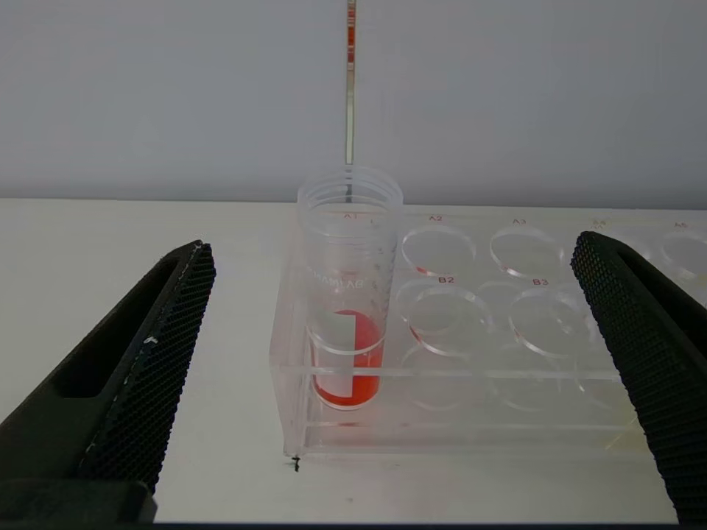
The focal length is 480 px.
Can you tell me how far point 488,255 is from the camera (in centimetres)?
24.1

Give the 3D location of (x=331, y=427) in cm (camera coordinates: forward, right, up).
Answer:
(21.4, -1.0, -7.3)

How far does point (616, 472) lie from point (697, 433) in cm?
15.1

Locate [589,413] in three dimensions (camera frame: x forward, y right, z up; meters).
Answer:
(0.219, 0.109, -0.069)

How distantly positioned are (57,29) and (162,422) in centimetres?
26.2

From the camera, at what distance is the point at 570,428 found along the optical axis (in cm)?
21.6

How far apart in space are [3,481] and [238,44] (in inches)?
10.10

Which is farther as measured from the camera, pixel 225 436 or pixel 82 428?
pixel 225 436

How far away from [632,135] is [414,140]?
0.467 feet

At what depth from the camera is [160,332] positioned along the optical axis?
0.298ft

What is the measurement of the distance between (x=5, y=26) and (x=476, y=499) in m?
0.334

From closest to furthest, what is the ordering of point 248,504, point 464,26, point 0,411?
point 248,504 < point 0,411 < point 464,26

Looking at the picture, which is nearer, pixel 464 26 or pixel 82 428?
pixel 82 428

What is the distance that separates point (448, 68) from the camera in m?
0.278

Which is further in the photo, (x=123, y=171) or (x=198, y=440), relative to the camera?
(x=123, y=171)

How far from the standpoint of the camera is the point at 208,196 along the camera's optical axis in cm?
34.1

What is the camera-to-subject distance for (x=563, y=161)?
32.3 cm

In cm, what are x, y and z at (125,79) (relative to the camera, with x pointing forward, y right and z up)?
(28.0, -13.3, 10.8)

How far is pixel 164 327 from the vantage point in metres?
0.093

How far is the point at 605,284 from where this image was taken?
0.356 ft

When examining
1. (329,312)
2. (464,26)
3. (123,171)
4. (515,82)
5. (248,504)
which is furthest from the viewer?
(123,171)

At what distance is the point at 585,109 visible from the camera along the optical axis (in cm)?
29.7

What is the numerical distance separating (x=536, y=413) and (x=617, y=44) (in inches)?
8.27
